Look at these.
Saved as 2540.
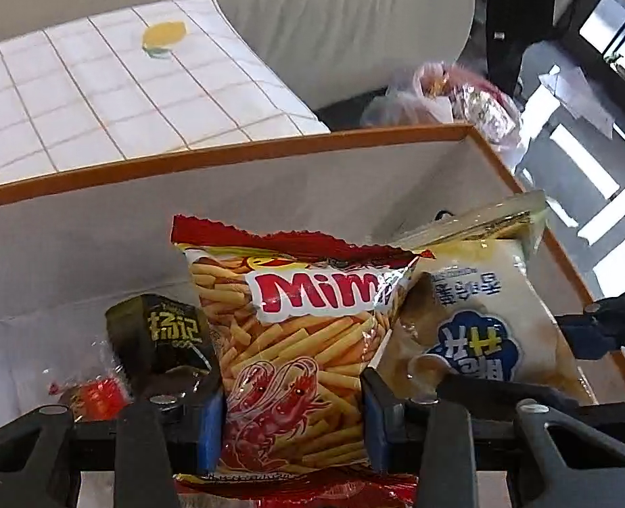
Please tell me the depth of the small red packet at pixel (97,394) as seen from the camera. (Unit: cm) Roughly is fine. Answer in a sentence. The small red packet at pixel (97,394) sits about 21 cm away.
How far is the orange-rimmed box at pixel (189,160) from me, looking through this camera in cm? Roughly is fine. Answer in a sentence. I'd estimate 22 cm.
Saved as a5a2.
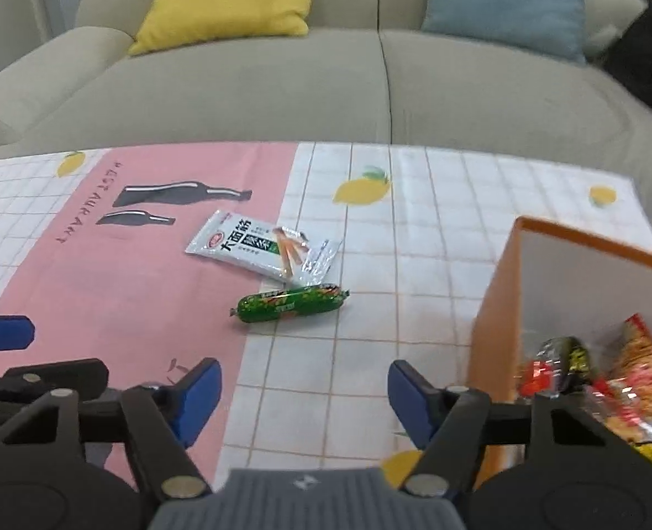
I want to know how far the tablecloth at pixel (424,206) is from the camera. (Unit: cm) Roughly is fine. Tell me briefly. Estimated at 44 cm.
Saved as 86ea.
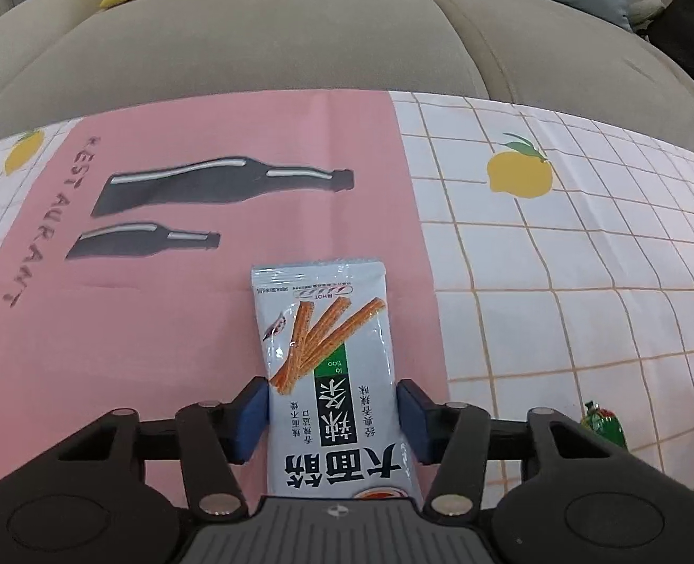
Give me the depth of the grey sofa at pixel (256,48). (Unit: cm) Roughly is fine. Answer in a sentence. The depth is 36 cm.
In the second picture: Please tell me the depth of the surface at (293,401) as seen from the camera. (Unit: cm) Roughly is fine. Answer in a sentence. The camera is 29 cm from the surface at (293,401).
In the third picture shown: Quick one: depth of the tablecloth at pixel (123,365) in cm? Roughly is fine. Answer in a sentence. The tablecloth at pixel (123,365) sits about 16 cm away.
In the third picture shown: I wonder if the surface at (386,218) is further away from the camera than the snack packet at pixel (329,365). Yes
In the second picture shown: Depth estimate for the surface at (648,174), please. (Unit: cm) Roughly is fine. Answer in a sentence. It's roughly 54 cm from the lens.
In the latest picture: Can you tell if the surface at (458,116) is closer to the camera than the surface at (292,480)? No
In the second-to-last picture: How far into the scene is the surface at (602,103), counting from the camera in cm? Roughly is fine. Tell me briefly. Looks like 65 cm.
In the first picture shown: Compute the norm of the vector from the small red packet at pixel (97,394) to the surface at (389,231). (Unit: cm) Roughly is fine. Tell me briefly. About 24 cm apart.
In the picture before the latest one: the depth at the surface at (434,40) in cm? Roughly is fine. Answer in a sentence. The depth is 86 cm.
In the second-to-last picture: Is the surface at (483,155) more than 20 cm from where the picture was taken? Yes
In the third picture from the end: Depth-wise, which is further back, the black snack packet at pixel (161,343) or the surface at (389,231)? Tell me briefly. Looks like the surface at (389,231).
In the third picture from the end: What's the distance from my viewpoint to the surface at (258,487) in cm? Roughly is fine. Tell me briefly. Roughly 12 cm.
